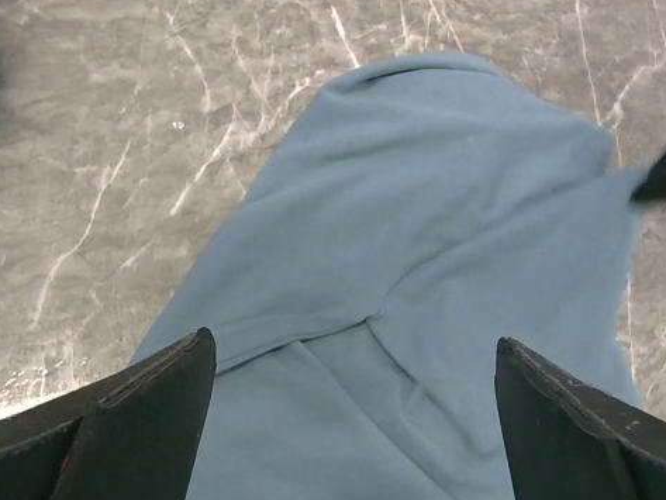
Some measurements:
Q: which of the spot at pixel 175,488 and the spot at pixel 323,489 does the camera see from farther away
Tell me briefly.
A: The spot at pixel 323,489, by depth.
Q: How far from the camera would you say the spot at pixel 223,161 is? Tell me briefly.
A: Close to 389mm.
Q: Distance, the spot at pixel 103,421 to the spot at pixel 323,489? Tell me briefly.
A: Around 267mm.
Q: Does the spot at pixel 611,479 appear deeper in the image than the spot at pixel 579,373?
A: Nope
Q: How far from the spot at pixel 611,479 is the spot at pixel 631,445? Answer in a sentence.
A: I'd say 6mm.
